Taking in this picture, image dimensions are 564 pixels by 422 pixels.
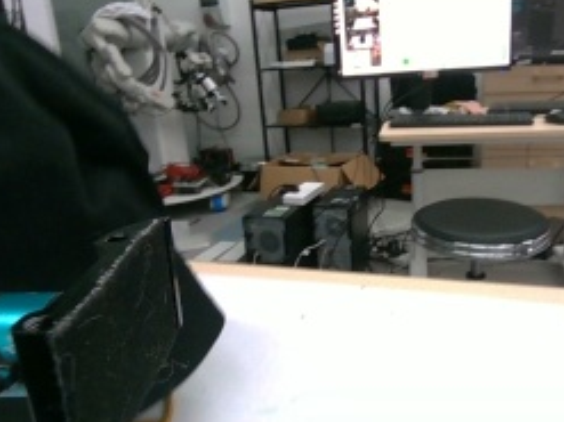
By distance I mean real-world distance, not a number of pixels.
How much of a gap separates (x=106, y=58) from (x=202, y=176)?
0.868 metres

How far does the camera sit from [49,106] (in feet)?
0.883

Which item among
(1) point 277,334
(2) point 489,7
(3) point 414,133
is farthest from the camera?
(2) point 489,7

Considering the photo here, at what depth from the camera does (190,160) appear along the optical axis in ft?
11.824

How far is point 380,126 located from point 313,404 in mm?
3171

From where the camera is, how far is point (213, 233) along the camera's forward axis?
2752 millimetres

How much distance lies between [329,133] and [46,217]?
11.085 ft

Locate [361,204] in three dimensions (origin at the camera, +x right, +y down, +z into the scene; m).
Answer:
(0.331, -0.028, 2.013)

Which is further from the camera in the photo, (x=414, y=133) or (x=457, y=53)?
(x=457, y=53)

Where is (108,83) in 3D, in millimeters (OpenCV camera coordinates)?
(-975, -726, 2918)

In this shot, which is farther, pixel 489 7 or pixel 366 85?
pixel 366 85

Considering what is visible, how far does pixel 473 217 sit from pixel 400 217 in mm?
1562

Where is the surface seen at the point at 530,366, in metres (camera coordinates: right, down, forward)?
(0.190, 0.118, 0.360)

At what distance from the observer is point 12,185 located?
0.761 ft

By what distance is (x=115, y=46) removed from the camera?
2851 millimetres

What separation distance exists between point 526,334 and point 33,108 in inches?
15.34

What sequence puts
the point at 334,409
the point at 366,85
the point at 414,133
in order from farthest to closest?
1. the point at 366,85
2. the point at 414,133
3. the point at 334,409

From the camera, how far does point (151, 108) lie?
302.4 cm

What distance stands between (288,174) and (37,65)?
102.08 inches

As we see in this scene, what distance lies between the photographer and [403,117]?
5.426 ft

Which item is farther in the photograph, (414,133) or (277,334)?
(414,133)

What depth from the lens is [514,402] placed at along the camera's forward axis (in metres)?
0.323

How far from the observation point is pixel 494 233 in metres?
1.054
